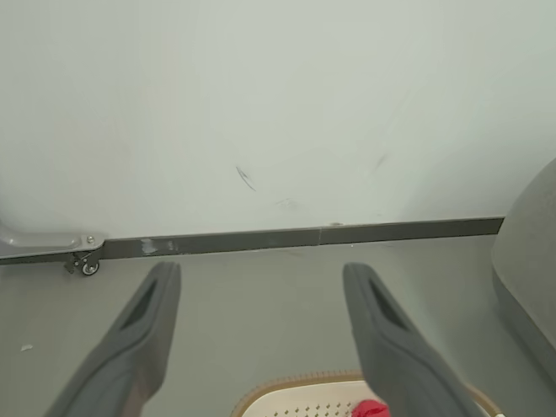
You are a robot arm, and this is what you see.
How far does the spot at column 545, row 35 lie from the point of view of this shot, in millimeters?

733 millimeters

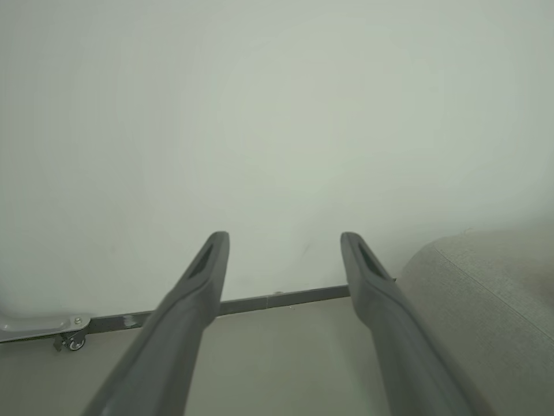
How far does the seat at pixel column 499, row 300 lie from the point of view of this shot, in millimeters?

416 millimeters

